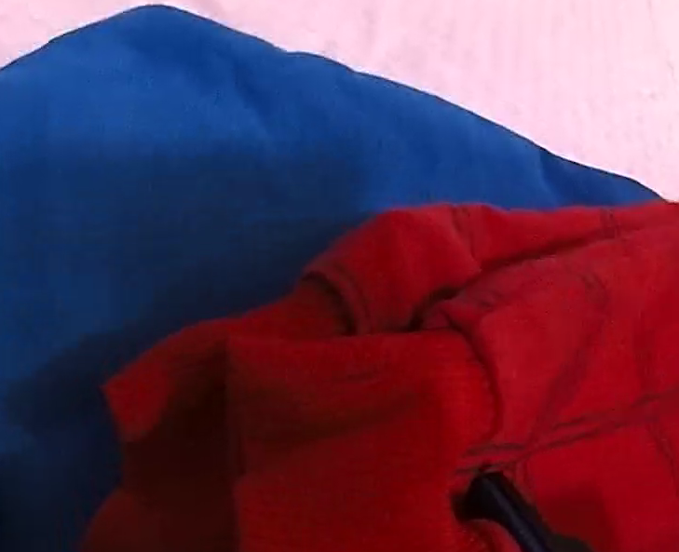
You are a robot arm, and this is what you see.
1. Work out which of the spot at (x=152, y=168) and the spot at (x=365, y=445) is closer to the camera.
Between the spot at (x=152, y=168) and the spot at (x=365, y=445), the one more in the foreground is the spot at (x=365, y=445).
2. Taking the spot at (x=52, y=545) as the closer one, how much farther is the spot at (x=592, y=273)?
Relative to the camera, the spot at (x=592, y=273) is deeper than the spot at (x=52, y=545) by 3.3 centimetres.
3. Which one is more in the foreground, the spot at (x=529, y=82) or the spot at (x=215, y=540)?
Depth-wise, of the spot at (x=529, y=82) and the spot at (x=215, y=540), the nearer is the spot at (x=215, y=540).
4. How far away from the viewer does the spot at (x=152, y=464) sit?
From where the picture was taken, the spot at (x=152, y=464) is about 9.9 centimetres away.
